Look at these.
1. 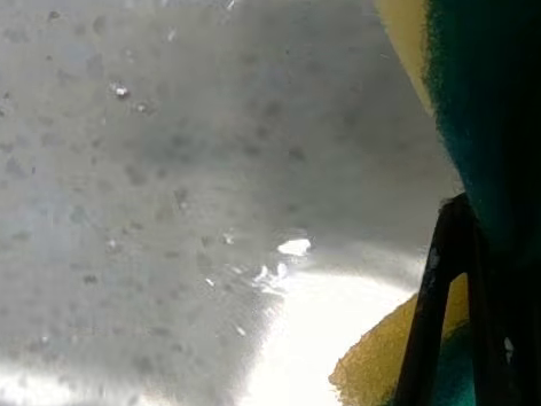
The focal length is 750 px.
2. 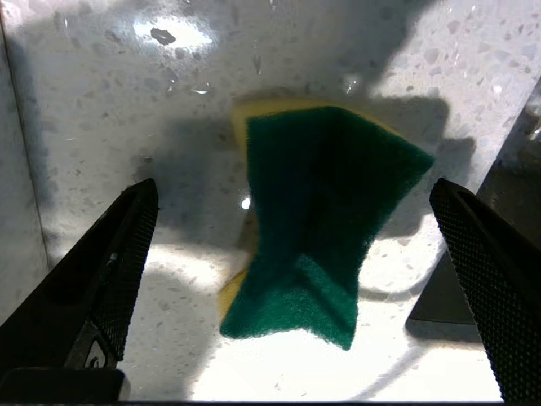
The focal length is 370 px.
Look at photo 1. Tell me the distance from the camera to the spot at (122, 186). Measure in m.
Somewhere near 0.153 metres.

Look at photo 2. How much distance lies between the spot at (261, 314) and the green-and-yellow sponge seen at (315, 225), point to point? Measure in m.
roughly 0.044 metres

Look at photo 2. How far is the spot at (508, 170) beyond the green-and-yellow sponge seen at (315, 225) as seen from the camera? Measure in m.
Just about 0.182 metres.

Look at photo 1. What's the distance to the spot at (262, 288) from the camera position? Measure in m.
Its depth is about 0.166 metres.

